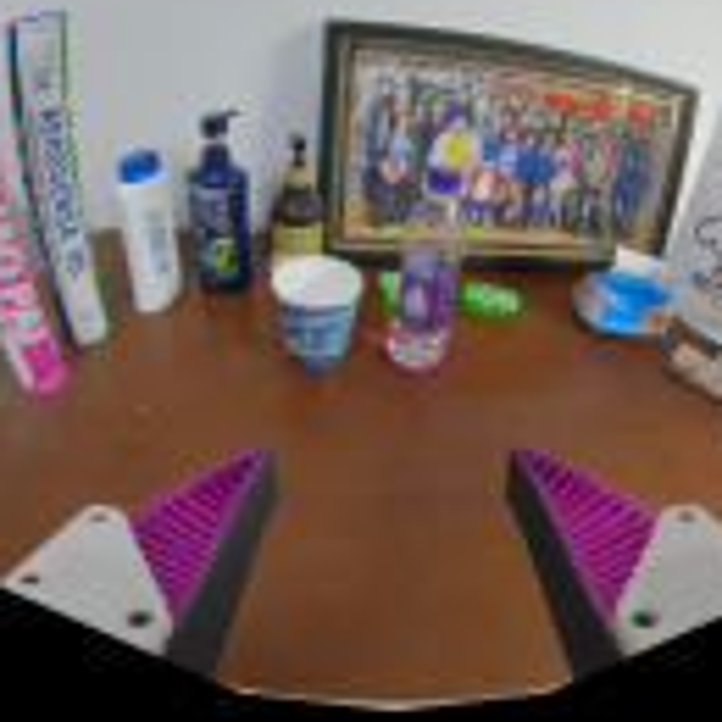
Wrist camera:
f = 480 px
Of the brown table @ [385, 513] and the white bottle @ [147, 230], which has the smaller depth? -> the brown table
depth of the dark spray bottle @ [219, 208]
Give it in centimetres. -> 54.3 cm
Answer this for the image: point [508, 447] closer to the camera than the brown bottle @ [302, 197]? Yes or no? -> yes
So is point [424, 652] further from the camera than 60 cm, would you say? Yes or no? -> no
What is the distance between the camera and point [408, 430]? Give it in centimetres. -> 50.3 cm
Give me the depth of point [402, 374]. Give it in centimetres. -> 55.9 cm
